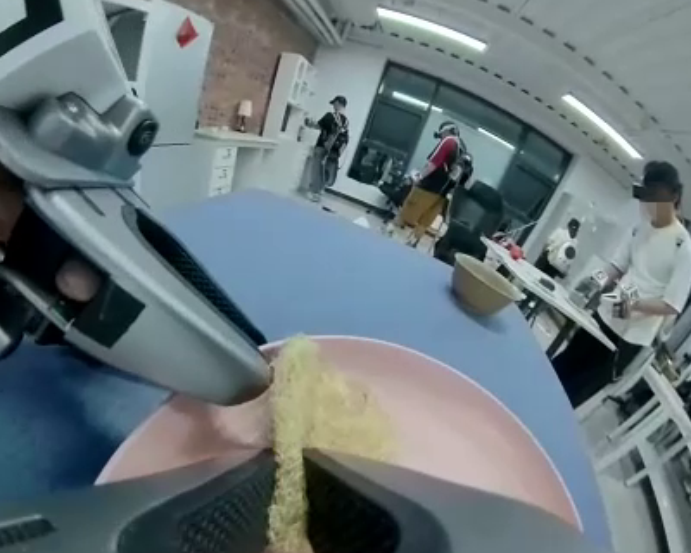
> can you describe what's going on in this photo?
a grey gripper is working over a pink plate on a blue table, with a tan bowl further back. behind it is a bright room with a brick wall, white furniture and big dark windows. a few people are standing around, and the one on the right in a white shirt is holding some devices.
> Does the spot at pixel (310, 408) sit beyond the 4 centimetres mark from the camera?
Yes
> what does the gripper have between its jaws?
it's got a strip of pale yellow-green, rough-textured material that looks soft.
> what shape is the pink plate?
the pink plate is round.
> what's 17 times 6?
it's 102
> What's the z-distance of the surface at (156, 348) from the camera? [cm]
The camera is 6.4 centimetres from the surface at (156, 348).
